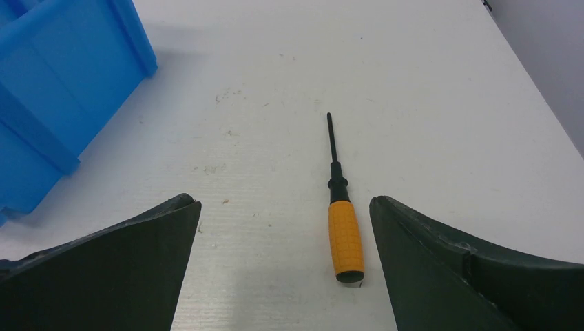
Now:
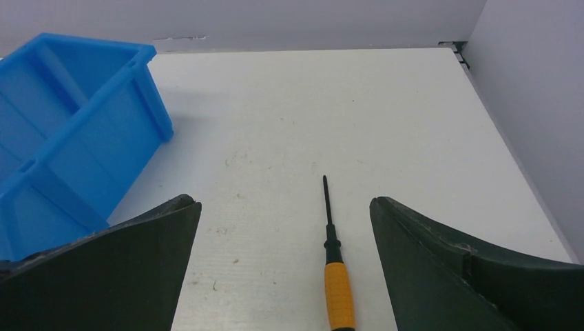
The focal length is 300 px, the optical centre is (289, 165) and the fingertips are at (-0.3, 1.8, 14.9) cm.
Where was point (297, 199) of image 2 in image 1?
[297, 137]
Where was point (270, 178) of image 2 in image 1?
[267, 115]
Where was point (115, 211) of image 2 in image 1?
[87, 148]
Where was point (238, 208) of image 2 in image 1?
[229, 146]
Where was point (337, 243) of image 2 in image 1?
[344, 182]
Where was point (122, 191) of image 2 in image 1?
[97, 127]
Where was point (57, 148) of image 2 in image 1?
[3, 54]
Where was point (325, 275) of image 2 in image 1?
[329, 215]
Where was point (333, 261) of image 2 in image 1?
[339, 200]
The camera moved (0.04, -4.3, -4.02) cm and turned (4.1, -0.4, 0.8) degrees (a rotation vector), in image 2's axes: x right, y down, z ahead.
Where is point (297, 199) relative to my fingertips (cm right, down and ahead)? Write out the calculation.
Same point in image 1: (297, 137)
Lens distortion: small
Without the rotation = (297, 137) rotated by (-4.1, 0.4, -0.8) degrees = (299, 158)
Shift in y = 158 - 199 = -41 px
Pixels from centre = 158 - 165 = -7 px
Depth = (focal length * move down - pixels from centre * move ahead) / shift = (300 * (-4.3) - (-7) * (-4.02)) / (-41) = (-1290 - 28.14) / (-41) = -1318.14 / (-41) = 32.1 cm
Right of the camera = (x - centre x) * depth / focal length = (297 - 289) * 32.1 / 300 = 0.9 cm
Down from the camera = (y - centre y) * depth / focal length = (199 - 165) * 32.1 / 300 = 3.6 cm
Offset = (right, down, depth) - fingertips = (0.9, 3.6, 32.1) - (-0.3, 1.8, 14.9) = (1.2, 1.8, 17.2) cm
If I closed now, would that point be between the fingertips? no
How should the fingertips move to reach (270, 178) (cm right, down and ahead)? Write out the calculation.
Same point in image 1: (267, 115)
Lens distortion: small
Without the rotation = (267, 115) rotated by (-4.1, 0.4, -0.8) degrees = (269, 137)
Shift in y = 137 - 178 = -41 px
Pixels from centre = 137 - 165 = -28 px
Depth = (focal length * move down - pixels from centre * move ahead) / shift = (300 * (-4.3) - (-28) * (-4.02)) / (-41) = (-1290 - 112.56) / (-41) = -1402.56 / (-41) = 34.2 cm
Right of the camera = (x - centre x) * depth / focal length = (270 - 289) * 34.2 / 300 = -2.2 cm
Down from the camera = (y - centre y) * depth / focal length = (178 - 165) * 34.2 / 300 = 1.5 cm
Offset = (right, down, depth) - fingertips = (-2.2, 1.5, 34.2) - (-0.3, 1.8, 14.9) = (-1.9, -0.3, 19.3) cm
If I closed now, would that point be between the fingertips? no
